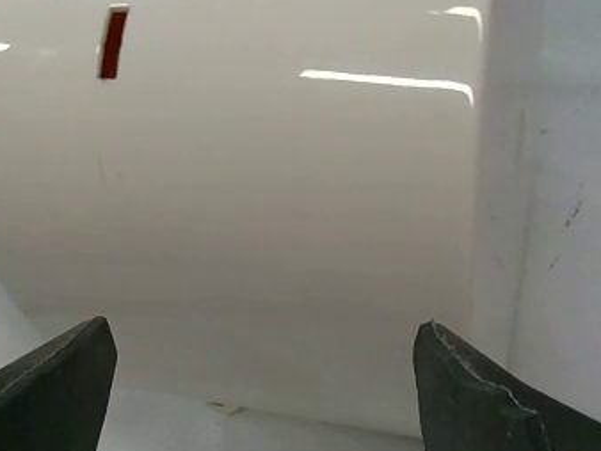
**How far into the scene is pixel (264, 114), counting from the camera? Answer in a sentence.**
Pixel (264, 114) sits about 7.5 in away.

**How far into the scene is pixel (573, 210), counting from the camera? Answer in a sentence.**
Pixel (573, 210) sits about 16.2 in away.

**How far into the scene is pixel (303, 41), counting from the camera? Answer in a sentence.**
Pixel (303, 41) sits about 7.5 in away.

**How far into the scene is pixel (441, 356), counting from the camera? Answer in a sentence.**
Pixel (441, 356) sits about 5.0 in away.

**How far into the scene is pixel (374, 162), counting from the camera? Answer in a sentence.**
Pixel (374, 162) sits about 7.2 in away.

